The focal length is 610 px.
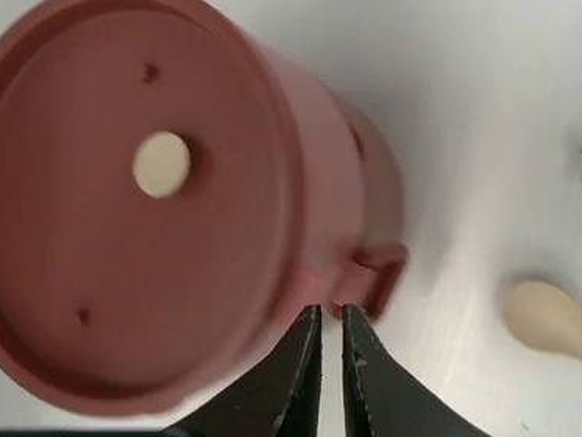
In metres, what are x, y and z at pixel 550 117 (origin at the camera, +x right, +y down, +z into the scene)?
(0.133, -0.052, 0.304)

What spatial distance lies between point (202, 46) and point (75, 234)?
0.08 meters

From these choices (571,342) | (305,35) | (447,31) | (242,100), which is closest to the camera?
(242,100)

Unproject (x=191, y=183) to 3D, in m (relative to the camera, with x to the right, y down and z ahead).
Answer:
(-0.032, -0.011, 0.199)

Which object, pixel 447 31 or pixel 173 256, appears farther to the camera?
pixel 447 31

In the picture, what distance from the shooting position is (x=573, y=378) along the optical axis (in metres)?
0.30

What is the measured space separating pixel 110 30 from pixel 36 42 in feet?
0.10

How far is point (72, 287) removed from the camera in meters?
0.22

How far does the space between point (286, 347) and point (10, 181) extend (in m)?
0.16

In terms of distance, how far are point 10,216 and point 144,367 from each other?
0.259ft

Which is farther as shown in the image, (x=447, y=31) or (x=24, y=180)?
(x=447, y=31)

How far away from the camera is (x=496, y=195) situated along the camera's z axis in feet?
1.03

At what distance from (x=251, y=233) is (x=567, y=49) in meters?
0.21

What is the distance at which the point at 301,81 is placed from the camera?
20.4 centimetres

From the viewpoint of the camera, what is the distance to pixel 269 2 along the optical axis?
0.37m

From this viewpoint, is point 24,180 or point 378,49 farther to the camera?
point 378,49

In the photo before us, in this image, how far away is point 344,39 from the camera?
1.150ft

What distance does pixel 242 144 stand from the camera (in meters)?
0.19

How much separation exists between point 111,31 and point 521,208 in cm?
21.2

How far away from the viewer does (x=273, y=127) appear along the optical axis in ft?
0.59

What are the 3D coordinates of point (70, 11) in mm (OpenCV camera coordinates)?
(-75, -71, 216)

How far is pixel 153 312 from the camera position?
0.668ft

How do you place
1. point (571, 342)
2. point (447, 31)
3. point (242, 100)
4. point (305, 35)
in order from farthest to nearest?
point (305, 35)
point (447, 31)
point (571, 342)
point (242, 100)
